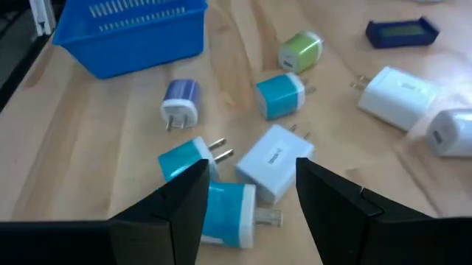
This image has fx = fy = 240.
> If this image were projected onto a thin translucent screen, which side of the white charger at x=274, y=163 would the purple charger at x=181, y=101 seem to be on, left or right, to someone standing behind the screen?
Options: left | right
right
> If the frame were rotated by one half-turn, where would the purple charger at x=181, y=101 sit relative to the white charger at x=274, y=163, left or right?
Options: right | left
right
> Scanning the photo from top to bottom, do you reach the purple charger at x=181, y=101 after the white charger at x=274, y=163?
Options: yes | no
no
